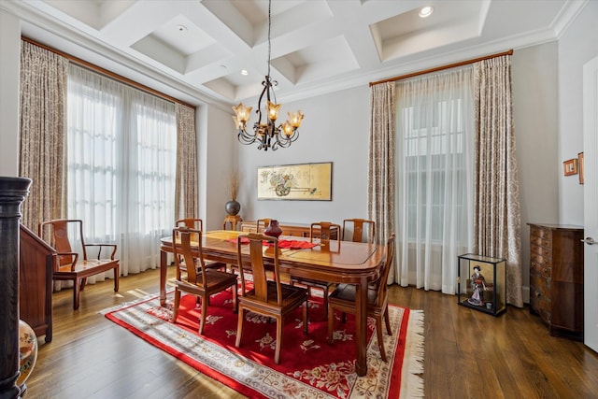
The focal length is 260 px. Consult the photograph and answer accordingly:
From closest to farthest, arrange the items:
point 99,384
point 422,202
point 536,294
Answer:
point 99,384 → point 536,294 → point 422,202

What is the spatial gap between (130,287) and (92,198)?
1384mm

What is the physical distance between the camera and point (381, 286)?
206cm

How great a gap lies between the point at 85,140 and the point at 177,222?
1.75 meters

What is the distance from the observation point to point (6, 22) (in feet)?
8.56

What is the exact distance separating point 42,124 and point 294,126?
121 inches

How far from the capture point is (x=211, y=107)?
16.7ft

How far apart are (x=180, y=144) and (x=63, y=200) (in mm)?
2017

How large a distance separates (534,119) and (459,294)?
7.47 feet

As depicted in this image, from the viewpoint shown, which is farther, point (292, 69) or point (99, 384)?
point (292, 69)

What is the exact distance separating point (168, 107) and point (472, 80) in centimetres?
482

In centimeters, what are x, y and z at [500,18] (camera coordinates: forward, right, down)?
(278, 216, -194)

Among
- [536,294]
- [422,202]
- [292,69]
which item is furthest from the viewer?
[292,69]

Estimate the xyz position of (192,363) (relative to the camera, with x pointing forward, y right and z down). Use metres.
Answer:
(1.96, -0.80, 1.24)

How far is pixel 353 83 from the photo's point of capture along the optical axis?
4188mm

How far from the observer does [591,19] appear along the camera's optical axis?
92.7 inches

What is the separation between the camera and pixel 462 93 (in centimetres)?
344

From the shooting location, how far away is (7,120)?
8.75ft

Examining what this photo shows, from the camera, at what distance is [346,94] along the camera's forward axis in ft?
14.1

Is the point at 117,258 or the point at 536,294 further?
the point at 117,258

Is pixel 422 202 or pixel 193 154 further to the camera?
pixel 193 154

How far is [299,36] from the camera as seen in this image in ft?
10.3

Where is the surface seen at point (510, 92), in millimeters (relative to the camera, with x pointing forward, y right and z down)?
(3129, 2555, -1297)
